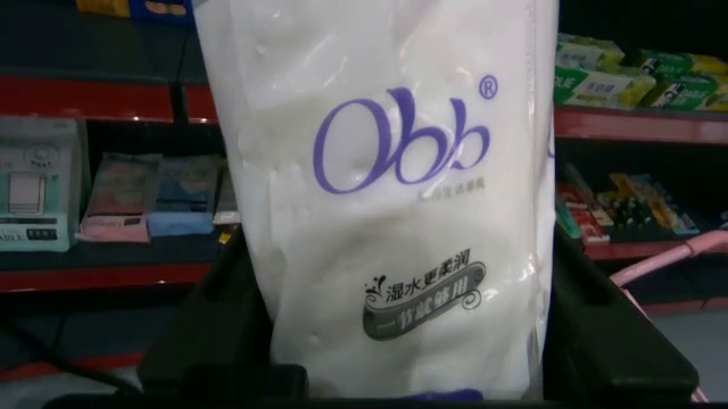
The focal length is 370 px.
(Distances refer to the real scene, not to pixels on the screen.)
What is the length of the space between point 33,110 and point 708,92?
0.93 m

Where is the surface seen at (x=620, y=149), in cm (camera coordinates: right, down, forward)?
(79.5, -16.4, 113.7)

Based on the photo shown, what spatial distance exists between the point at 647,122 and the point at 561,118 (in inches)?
6.92

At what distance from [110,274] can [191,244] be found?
0.14 m

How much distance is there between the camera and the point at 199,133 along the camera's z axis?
0.80 meters

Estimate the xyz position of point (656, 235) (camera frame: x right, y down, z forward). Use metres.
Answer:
(0.876, 0.096, 1.098)

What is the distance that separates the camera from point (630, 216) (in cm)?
110.8

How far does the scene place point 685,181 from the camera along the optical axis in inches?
49.80

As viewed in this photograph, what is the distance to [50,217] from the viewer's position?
664 mm

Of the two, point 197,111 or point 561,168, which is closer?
point 197,111

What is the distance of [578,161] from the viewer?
3.720ft

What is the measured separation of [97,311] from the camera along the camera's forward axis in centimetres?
97.1

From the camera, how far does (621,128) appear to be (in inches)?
22.44

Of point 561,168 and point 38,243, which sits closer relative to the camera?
point 38,243

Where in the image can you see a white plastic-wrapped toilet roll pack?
(398, 193)

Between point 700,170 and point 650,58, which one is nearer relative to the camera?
point 650,58

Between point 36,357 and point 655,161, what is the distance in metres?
1.83

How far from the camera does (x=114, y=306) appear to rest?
98.3 cm
